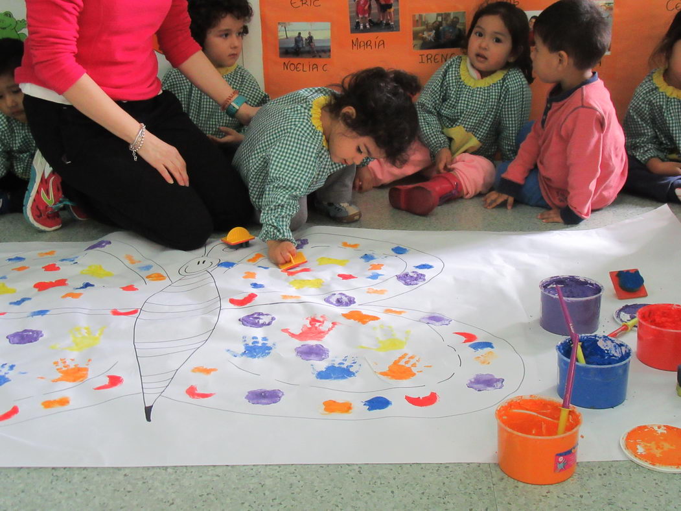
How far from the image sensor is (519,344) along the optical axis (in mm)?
1067

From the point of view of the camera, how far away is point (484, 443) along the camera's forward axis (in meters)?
0.84

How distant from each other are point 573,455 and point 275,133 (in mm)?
1024

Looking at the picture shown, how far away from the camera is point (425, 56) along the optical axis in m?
2.15

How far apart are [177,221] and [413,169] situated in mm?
831

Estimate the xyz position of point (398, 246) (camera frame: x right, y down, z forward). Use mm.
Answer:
(130, -21, 1516)

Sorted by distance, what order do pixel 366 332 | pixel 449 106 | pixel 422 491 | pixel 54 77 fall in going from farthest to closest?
pixel 449 106, pixel 54 77, pixel 366 332, pixel 422 491

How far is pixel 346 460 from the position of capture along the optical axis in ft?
2.72

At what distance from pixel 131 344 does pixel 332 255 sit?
506 millimetres

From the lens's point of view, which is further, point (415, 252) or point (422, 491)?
point (415, 252)

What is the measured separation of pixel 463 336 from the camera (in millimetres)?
1102

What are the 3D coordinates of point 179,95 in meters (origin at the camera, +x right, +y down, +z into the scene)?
(-0.48, -0.48, 2.02)

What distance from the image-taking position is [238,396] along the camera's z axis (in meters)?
0.96

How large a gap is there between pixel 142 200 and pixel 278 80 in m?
0.84

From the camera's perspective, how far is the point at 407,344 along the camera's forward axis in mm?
1086

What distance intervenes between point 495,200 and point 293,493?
1201 mm

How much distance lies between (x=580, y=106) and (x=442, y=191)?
0.39 m

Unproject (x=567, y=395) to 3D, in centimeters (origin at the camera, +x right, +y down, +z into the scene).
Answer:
(26, 16, 77)

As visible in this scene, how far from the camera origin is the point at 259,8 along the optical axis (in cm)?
212

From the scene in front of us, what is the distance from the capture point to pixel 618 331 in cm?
106

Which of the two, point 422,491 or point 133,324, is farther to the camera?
point 133,324

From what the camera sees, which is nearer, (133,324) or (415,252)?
(133,324)

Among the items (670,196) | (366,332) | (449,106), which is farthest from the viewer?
(449,106)
